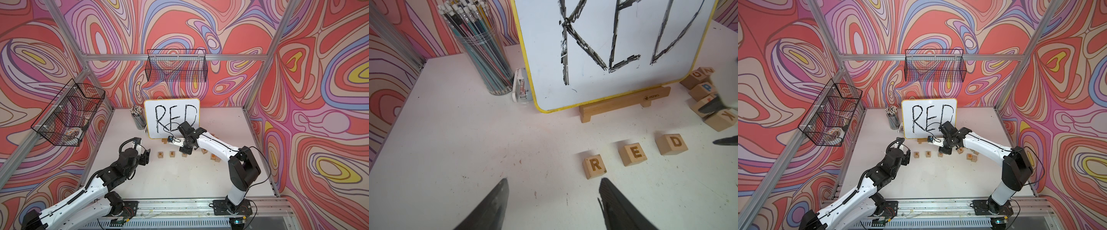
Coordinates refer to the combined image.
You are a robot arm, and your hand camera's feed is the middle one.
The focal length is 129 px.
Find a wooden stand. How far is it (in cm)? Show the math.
Location: (626, 101)
Edges: (580, 115), (669, 92)
Size in the image = sqrt((669 - 580)**2 + (115 - 92)**2) = 92 px
True size ~ 19.4 cm
Distance from the camera = focal length * true size / size in the image = 129 * 19.4 / 92 = 27.2 cm
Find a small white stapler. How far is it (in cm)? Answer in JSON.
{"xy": [519, 85], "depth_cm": 33.9}
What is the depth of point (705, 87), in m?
0.298
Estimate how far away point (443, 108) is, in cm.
33.2
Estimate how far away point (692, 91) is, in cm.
31.6
